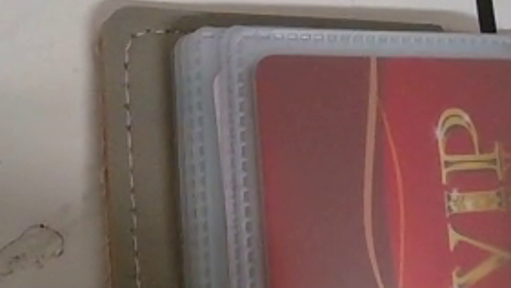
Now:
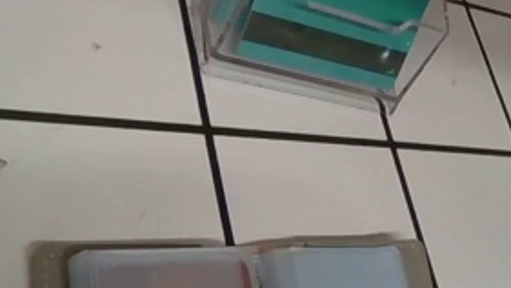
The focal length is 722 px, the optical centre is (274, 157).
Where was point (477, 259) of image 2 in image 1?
out of view
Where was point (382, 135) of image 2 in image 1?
out of view
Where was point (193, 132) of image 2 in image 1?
out of view
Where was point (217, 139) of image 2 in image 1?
out of view
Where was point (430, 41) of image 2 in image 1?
out of view
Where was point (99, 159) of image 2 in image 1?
out of view
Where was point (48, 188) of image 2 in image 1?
out of view
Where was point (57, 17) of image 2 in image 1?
out of view
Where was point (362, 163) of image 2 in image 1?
out of view
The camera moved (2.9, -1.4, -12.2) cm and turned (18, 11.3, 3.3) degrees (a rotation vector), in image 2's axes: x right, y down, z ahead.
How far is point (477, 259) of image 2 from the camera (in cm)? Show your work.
Match in image 1: out of view, so can't triangulate
Depth ~ 33.6 cm
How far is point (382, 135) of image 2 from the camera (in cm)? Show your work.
Match in image 1: out of view, so can't triangulate
Depth ~ 33.7 cm
